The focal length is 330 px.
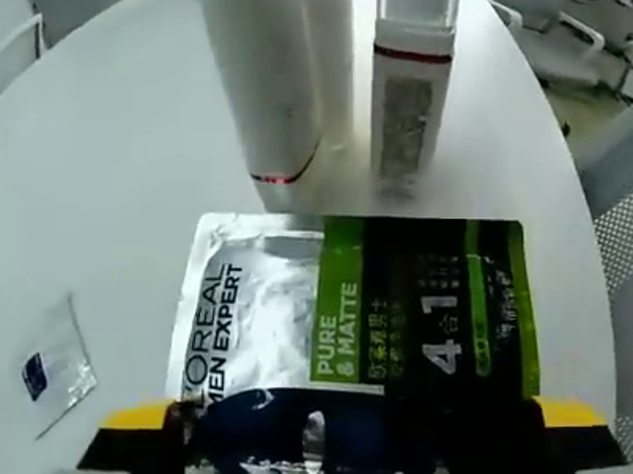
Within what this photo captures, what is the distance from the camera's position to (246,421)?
0.365 ft

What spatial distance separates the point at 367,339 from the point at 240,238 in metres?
0.077

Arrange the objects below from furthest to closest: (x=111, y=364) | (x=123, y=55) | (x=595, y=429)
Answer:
(x=123, y=55)
(x=111, y=364)
(x=595, y=429)

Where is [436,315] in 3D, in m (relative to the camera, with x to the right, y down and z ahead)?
(0.050, 0.032, 0.128)

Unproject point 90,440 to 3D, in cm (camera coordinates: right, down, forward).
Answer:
(-11.2, 9.4, 11.0)

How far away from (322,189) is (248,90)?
0.246 ft

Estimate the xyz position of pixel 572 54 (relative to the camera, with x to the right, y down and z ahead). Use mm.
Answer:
(1176, -903, 1043)

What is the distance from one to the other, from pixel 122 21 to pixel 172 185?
0.718 meters

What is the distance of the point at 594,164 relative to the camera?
166mm

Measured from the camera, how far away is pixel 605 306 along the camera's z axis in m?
0.120

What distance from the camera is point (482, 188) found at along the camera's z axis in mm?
168

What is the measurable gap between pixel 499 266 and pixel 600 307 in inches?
2.55

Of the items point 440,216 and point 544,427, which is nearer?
point 544,427

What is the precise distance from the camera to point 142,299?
0.491 ft

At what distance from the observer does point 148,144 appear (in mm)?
222

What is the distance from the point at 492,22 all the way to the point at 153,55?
444mm

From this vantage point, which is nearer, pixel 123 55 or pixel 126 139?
pixel 126 139

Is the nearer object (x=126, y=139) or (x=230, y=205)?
(x=230, y=205)

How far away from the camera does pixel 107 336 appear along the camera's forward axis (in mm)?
140

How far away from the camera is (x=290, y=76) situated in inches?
4.06

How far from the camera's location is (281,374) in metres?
0.121

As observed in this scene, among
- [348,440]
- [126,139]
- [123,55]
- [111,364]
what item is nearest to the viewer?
[348,440]

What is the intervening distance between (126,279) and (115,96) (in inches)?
9.70
